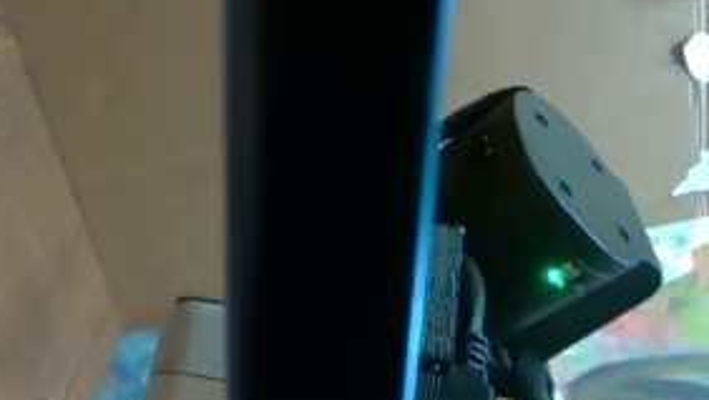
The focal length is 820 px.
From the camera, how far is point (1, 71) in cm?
85.7

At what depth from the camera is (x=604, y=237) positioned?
0.732ft

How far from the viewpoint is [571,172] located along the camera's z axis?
9.23 inches

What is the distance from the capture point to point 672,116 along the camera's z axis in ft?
3.229

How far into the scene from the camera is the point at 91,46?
0.922 metres

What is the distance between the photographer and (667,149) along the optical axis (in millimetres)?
1000

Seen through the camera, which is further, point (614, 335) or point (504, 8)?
point (614, 335)

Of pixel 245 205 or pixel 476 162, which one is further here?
pixel 476 162

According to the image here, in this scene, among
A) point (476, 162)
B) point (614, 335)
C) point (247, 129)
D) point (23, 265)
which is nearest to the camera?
point (247, 129)

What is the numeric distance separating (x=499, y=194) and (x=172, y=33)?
2.511ft

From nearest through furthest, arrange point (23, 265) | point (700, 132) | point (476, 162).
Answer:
1. point (476, 162)
2. point (23, 265)
3. point (700, 132)

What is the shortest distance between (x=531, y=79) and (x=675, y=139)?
0.187 meters

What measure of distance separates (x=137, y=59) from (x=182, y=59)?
5.2 centimetres

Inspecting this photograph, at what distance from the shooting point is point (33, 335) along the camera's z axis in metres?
0.794

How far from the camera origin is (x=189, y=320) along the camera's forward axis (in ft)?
0.609

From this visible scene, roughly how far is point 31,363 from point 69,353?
0.091m

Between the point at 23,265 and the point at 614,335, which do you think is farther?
the point at 614,335

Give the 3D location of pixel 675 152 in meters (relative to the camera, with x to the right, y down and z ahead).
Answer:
(0.370, -0.053, 1.002)

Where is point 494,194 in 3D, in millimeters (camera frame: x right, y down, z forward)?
(36, -1, 222)

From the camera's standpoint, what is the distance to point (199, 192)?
39.25 inches

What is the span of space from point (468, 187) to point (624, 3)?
780mm

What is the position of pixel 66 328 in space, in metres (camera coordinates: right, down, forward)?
(-0.321, 0.142, 0.873)

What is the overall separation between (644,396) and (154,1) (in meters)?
0.807
